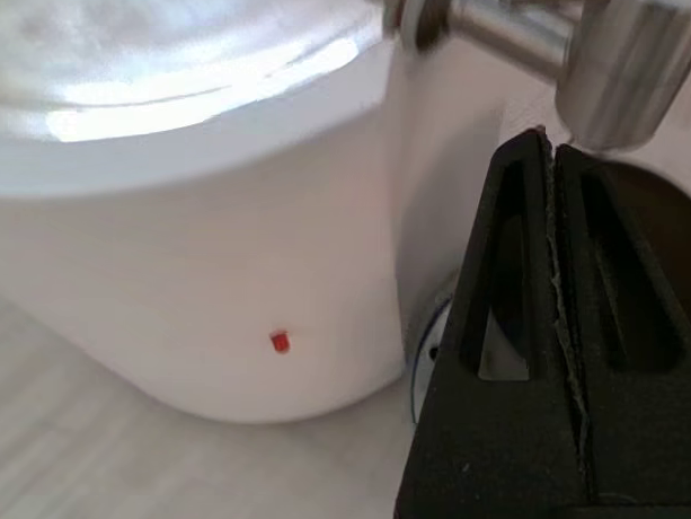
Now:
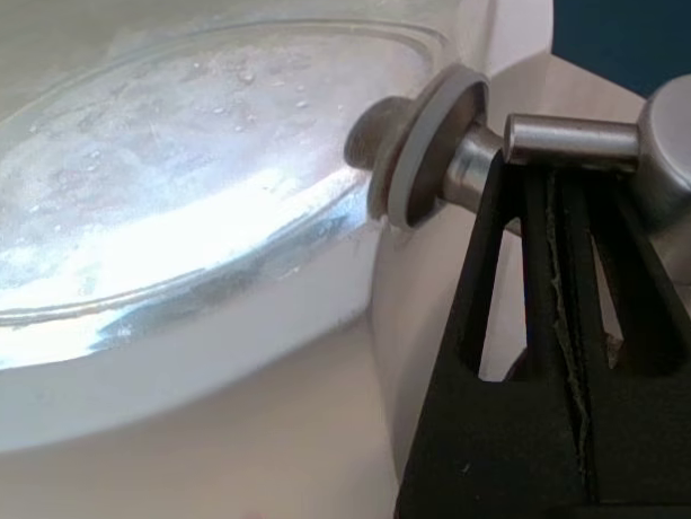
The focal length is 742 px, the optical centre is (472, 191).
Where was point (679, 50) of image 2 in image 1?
out of view
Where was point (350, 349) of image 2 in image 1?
[373, 146]
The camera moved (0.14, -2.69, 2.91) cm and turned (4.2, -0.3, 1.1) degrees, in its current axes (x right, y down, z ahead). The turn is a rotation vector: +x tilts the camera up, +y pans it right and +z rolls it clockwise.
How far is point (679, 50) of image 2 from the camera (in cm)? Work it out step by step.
Match in image 1: out of view, so can't triangulate
Depth ≈ 92.0 cm
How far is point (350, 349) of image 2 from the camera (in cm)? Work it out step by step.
Match in image 1: (373, 146)
Lens distortion: small
Without the rotation = (373, 146) rotated by (-4.2, 0.3, -1.1) degrees = (377, 202)
Disparity in y = 202 − 349 = -147 px
Pixels from centre = 202 − 191 = 11 px
Depth = (focal length × move down − pixels from centre × move ahead) ÷ disparity = (742 × (-2.69) − 11 × 2.91) ÷ (-147) = (-1995.98 − 32.01) ÷ (-147) = -2027.99 ÷ (-147) = 13.8 cm
